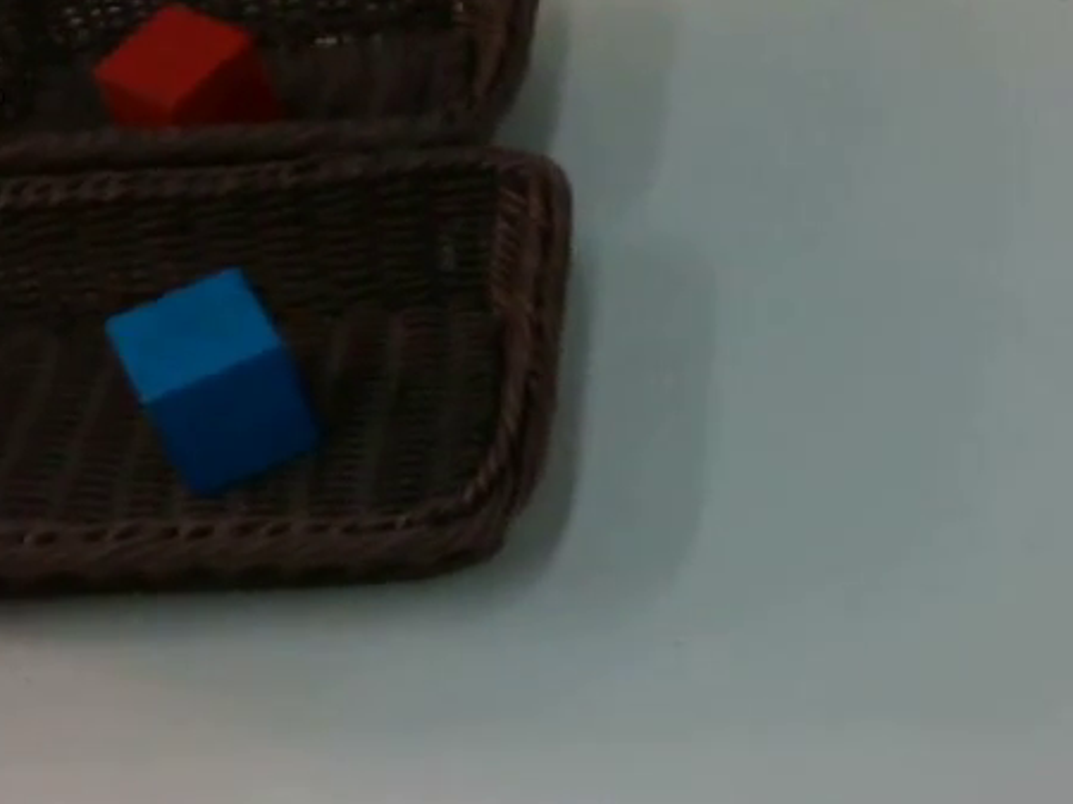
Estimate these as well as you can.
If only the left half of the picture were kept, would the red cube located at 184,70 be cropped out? No.
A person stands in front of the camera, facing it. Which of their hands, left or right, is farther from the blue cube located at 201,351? Left.
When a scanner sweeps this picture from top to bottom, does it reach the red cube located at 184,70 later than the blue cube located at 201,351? No.
